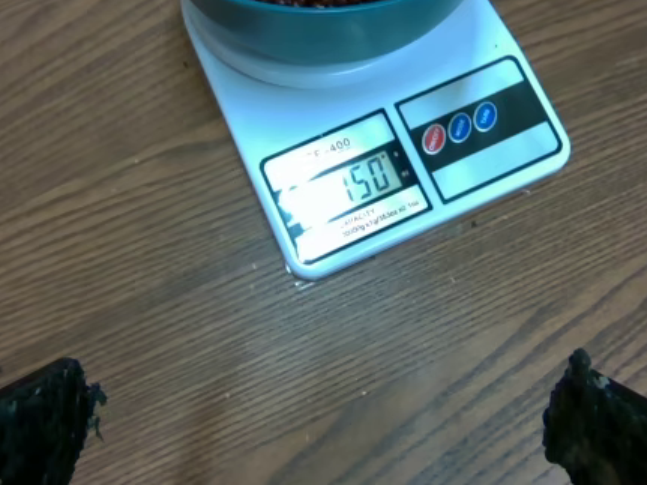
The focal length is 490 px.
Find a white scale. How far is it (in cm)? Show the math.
Location: (392, 140)
Edge pixels: (235, 145), (506, 30)
Size in the image = √((506 − 235)² + (145 − 30)²) = 294 px
True size ≈ 15.1 cm
Distance from the camera = focal length × true size ÷ size in the image = 490 × 15.1 ÷ 294 = 25.2 cm
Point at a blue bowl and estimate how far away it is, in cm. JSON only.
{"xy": [302, 35], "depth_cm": 18.0}
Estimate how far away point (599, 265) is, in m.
0.238
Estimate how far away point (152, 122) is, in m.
0.267
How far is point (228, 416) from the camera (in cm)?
22.4
